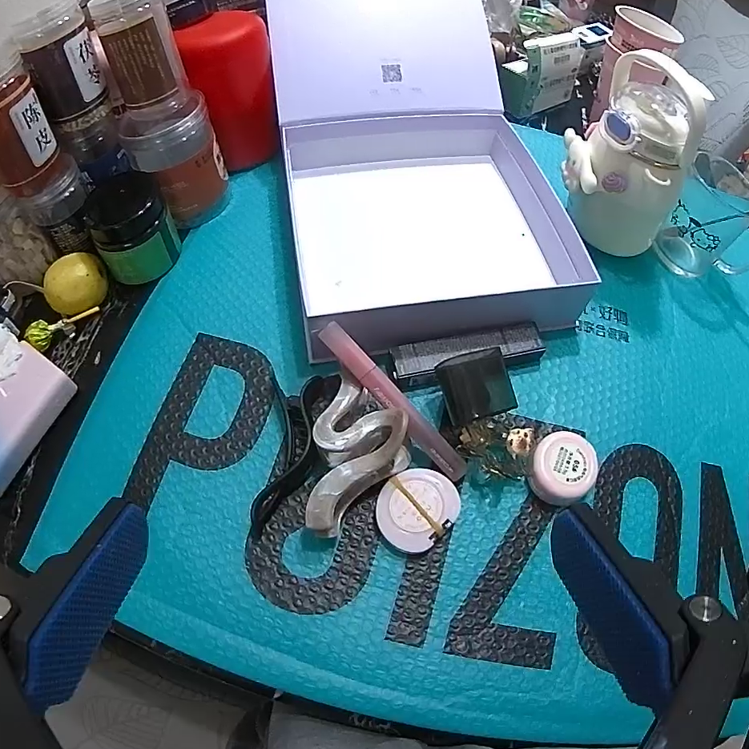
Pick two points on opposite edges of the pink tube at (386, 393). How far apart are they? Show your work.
Physical span ≈ 13.2 cm
Endpoints: (323, 327), (463, 475)
Span in the image = √((463 − 323)² + (475 − 327)²) = 204 px
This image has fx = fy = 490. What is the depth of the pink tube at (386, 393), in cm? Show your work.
Distance = focal length × physical span ÷ span in the image = 490 × 13.2 ÷ 204 = 31.7 cm
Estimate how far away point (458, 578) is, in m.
0.285
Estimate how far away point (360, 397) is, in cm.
31.7
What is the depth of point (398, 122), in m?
0.429
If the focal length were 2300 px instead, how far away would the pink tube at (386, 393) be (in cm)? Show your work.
Distance = focal length × physical span ÷ span in the image = 2300 × 13.2 ÷ 204 = 148.8 cm
